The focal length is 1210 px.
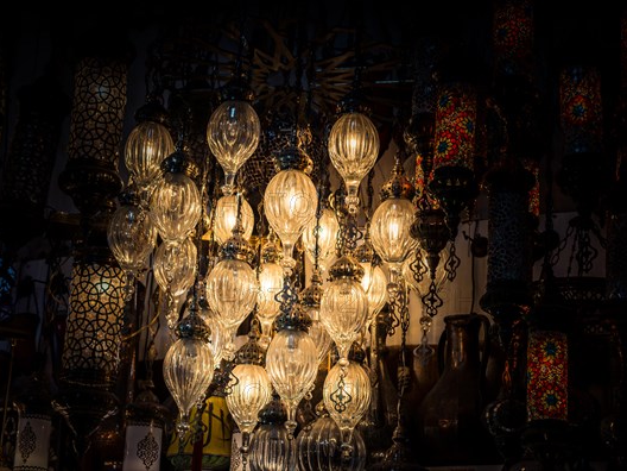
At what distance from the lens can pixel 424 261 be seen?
4.82m

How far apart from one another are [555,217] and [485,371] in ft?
3.64

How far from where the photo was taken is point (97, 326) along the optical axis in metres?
4.67

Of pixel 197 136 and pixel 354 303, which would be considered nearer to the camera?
pixel 354 303

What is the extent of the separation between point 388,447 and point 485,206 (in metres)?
1.39

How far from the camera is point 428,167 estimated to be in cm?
438

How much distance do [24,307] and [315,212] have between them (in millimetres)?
2881

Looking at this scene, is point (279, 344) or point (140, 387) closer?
point (279, 344)

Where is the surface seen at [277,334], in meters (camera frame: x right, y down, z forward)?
(-0.13, 0.36, 4.40)

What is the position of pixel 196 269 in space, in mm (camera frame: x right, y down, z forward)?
(-455, 132, 4706)

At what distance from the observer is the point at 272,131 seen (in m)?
5.25

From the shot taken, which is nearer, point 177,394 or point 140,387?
point 177,394

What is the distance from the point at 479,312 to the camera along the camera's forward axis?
5.63 metres

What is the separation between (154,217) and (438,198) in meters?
1.16

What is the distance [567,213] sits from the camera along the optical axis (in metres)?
5.56

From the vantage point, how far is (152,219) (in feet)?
14.8

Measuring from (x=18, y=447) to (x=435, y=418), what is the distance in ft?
5.69

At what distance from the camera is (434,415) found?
4.74m

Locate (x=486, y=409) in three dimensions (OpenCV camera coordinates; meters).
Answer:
(0.60, 0.60, 4.19)

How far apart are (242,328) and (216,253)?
69 centimetres

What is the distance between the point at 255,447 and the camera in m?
4.59
